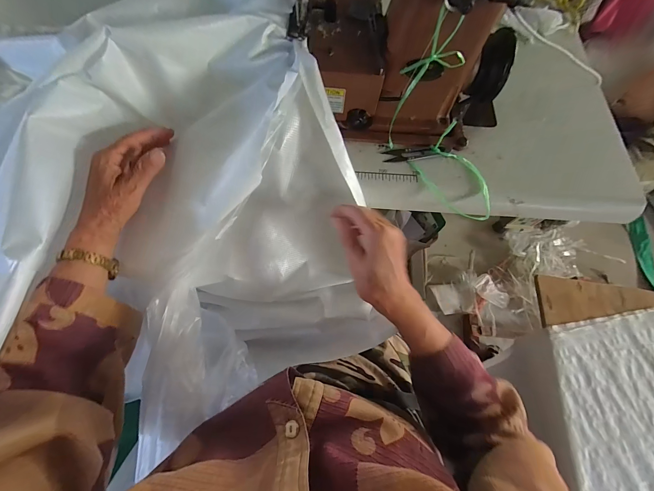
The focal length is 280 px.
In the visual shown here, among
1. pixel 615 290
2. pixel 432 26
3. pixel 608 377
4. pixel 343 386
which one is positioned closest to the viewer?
pixel 432 26

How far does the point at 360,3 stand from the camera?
1.331 ft

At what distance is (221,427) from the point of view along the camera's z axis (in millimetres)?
283

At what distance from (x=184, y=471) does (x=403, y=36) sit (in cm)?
49.4

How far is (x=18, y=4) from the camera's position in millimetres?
939

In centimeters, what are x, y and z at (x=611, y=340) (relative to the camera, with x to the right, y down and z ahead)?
(55.6, 18.6, 55.3)

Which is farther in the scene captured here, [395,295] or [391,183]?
[391,183]

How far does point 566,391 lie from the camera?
1.681 feet

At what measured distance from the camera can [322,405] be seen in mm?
269

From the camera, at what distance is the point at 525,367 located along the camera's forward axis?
1.860 feet

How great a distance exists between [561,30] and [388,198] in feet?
1.714

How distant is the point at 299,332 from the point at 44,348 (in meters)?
0.296

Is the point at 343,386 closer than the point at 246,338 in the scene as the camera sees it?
Yes

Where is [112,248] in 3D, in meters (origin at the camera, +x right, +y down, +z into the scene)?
(-0.254, 0.004, 0.336)

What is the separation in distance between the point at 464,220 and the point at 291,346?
0.951m

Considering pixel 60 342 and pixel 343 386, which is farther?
pixel 343 386

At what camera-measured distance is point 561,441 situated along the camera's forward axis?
49.2 centimetres

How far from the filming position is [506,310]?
1.094 meters

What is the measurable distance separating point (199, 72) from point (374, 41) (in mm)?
229

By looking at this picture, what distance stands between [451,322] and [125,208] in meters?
1.037

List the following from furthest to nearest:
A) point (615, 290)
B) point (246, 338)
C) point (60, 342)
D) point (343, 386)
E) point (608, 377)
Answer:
point (615, 290) → point (608, 377) → point (246, 338) → point (343, 386) → point (60, 342)

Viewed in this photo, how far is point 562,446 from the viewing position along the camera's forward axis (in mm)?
490

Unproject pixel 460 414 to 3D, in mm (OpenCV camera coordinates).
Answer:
(145, 183, 306)
